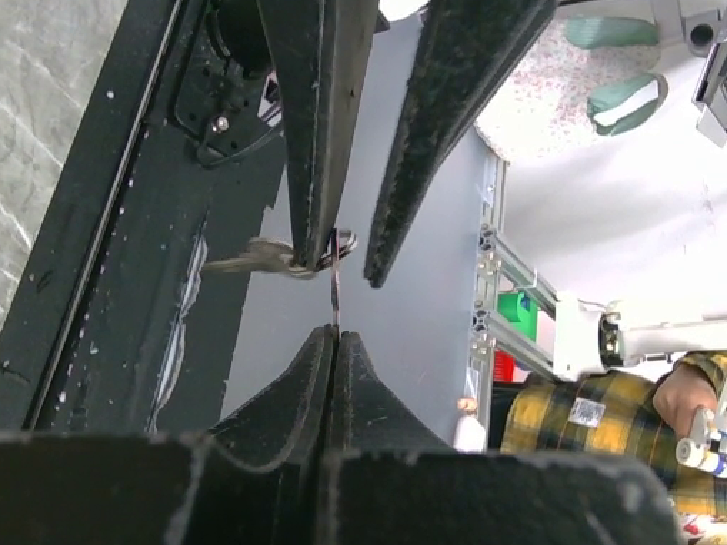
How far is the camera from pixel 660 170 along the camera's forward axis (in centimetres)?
122.2

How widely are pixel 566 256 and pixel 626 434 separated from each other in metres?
0.847

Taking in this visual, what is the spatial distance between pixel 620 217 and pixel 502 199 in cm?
69.4

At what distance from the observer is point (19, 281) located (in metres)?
0.313

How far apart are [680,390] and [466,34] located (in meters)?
0.916

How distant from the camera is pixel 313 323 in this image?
0.499 m

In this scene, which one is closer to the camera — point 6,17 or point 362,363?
point 362,363

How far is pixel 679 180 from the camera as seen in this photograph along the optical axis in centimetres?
124.4

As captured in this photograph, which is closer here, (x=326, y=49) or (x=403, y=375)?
(x=326, y=49)

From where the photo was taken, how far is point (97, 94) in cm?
36.0

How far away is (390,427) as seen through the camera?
8.4 cm

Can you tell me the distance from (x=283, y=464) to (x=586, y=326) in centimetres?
96.8

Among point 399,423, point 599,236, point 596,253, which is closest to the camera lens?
point 399,423

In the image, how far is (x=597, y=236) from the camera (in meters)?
1.520

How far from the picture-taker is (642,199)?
133.6 cm

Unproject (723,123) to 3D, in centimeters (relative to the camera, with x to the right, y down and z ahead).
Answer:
(43.2, -17.9, 66.7)

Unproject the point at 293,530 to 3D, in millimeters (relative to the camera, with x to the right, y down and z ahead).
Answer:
(-7, 26, 56)

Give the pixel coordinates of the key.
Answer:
(334, 296)
